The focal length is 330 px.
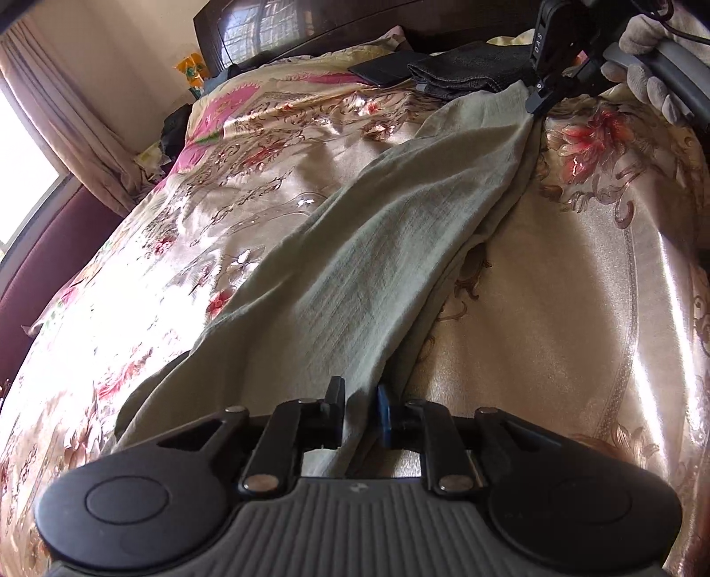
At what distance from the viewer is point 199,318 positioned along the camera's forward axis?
0.321 meters

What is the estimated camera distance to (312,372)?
186 mm

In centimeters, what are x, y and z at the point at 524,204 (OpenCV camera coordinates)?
(13.2, -8.2, 23.1)

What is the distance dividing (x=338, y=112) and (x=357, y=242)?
0.470m

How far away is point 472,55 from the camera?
417mm

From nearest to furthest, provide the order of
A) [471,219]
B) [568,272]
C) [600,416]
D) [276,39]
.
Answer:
[600,416]
[568,272]
[471,219]
[276,39]

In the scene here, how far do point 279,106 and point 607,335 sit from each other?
0.755 m

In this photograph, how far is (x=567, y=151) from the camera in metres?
0.232

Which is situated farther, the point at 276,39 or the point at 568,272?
the point at 276,39

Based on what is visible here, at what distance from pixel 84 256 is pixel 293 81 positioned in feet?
5.847

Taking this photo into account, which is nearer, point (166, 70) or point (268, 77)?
point (268, 77)

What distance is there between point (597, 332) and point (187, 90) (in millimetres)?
2204

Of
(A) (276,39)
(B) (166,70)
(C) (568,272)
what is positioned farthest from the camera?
(B) (166,70)

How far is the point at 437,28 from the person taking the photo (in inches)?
24.42

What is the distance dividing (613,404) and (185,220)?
68.1 cm

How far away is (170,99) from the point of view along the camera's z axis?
1623mm

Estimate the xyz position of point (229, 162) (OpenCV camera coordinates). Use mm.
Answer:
(-289, -327, 654)

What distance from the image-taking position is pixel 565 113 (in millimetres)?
244

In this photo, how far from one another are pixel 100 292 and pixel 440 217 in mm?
723

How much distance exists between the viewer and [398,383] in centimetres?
16.4

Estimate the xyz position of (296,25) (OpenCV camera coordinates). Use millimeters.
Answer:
(-208, -952, 799)

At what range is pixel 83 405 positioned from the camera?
0.330m

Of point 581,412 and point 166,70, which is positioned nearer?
point 581,412
